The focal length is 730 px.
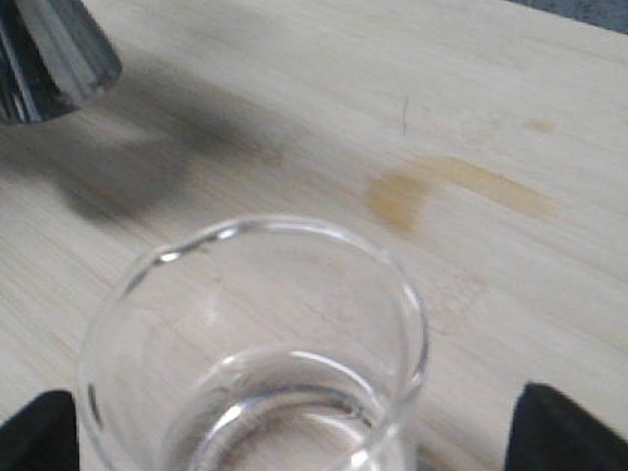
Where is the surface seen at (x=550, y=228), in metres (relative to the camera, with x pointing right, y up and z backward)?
(0.062, 0.002, -0.192)

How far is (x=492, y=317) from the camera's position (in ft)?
0.567

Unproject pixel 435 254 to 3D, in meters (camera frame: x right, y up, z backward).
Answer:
(0.031, -0.005, -0.189)

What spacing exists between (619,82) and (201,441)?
0.552ft

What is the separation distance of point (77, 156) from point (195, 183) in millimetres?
45

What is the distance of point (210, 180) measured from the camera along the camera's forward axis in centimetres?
22.2

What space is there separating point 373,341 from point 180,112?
0.118 meters

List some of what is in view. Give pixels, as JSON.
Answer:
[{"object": "beaker", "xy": [269, 391]}]

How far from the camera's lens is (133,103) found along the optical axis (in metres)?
0.256

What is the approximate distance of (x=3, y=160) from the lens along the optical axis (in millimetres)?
241

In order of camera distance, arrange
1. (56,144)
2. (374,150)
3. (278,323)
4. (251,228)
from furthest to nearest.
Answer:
(56,144)
(374,150)
(278,323)
(251,228)

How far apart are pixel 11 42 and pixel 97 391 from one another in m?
0.099

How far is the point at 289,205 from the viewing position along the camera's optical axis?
0.686ft

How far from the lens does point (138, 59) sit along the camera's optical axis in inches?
10.88

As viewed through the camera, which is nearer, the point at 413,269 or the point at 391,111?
the point at 413,269

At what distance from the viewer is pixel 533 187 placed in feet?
0.665

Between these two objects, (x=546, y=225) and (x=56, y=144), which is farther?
(x=56, y=144)

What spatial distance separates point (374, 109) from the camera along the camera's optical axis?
0.237 m
